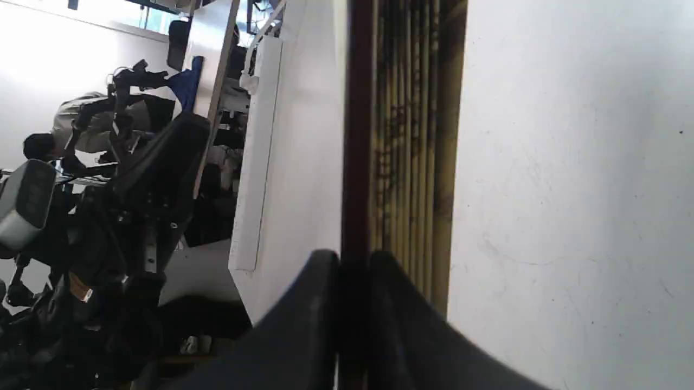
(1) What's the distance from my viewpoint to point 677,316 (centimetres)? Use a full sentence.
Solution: Looking through the camera, point 677,316 is about 21.2 cm away.
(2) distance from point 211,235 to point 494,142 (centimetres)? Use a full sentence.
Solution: The direct distance between point 211,235 and point 494,142 works out to 187.5 cm.
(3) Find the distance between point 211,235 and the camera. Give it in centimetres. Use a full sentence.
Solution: Point 211,235 has a depth from the camera of 205.0 cm.
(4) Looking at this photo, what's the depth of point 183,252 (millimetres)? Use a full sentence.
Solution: Point 183,252 is at a depth of 1908 mm.
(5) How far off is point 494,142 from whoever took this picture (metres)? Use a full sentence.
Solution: In camera coordinates, point 494,142 has a depth of 0.330 m.
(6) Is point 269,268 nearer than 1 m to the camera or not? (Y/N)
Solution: Y
